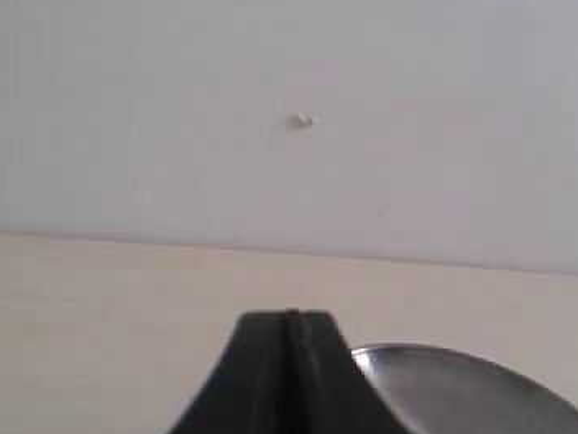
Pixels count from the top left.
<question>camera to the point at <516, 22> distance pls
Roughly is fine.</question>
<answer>67cm</answer>
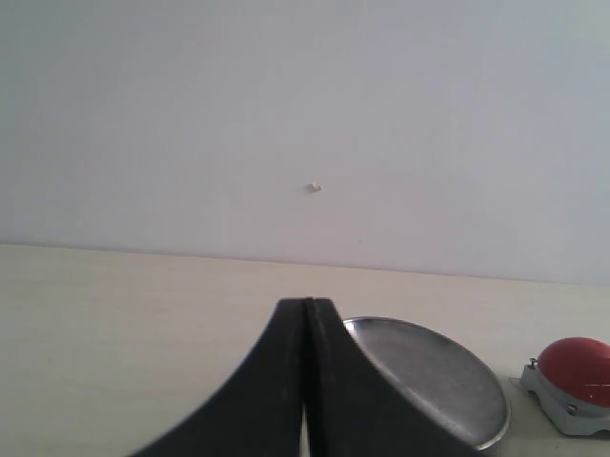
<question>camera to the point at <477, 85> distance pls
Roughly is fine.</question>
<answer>66cm</answer>
